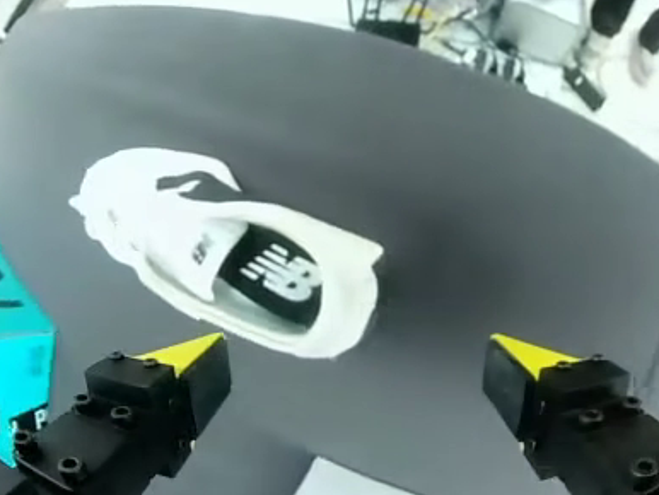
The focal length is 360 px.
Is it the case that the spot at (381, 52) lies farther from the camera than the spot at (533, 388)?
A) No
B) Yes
B
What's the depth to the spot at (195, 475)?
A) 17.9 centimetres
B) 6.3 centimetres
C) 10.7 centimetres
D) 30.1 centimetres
D
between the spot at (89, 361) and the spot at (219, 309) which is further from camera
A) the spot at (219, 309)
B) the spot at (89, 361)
B
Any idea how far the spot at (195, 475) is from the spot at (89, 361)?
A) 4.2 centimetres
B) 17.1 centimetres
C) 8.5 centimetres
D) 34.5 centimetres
B
